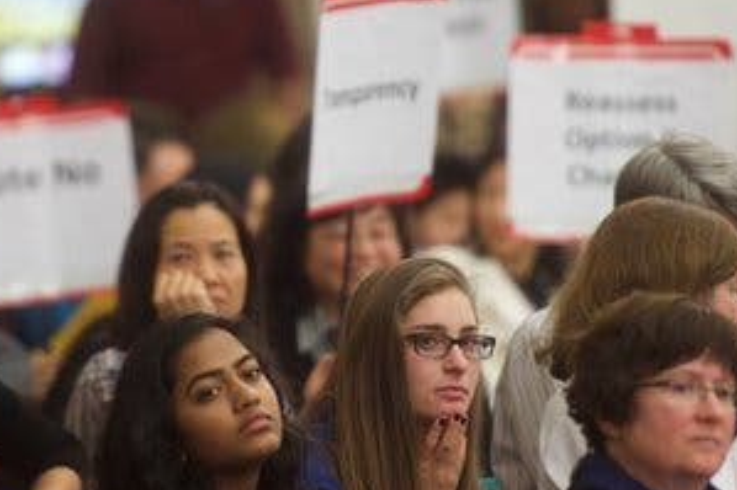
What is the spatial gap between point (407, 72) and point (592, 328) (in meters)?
5.51

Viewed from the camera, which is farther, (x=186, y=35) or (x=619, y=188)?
(x=186, y=35)

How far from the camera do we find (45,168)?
18.3 m

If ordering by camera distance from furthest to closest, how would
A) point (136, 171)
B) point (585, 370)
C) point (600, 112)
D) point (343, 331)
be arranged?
point (136, 171), point (600, 112), point (343, 331), point (585, 370)

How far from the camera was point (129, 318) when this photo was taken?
15.0 meters

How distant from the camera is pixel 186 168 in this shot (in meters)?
20.7

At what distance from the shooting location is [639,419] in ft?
34.1

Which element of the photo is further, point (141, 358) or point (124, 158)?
point (124, 158)

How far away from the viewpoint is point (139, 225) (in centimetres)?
1521

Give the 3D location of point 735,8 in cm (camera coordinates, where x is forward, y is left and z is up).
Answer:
(2318, -122, 79)

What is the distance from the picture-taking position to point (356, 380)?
12.8 m

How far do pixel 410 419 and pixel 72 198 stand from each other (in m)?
5.72

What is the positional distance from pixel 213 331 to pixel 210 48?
16.9 m

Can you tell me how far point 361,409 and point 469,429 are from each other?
0.75ft

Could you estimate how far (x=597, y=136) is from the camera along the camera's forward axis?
1692 cm

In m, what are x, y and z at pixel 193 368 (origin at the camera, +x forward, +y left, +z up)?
(12.19, 0.31, -0.22)

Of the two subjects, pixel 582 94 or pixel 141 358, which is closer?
pixel 141 358

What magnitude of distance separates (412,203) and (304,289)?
3.18 metres

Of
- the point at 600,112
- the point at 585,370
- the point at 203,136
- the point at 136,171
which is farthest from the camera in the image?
the point at 203,136

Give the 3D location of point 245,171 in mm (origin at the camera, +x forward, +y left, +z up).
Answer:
(20904, 369, 222)

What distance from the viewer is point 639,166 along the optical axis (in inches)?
551

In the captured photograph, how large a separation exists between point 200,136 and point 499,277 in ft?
22.6

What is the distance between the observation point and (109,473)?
12135mm
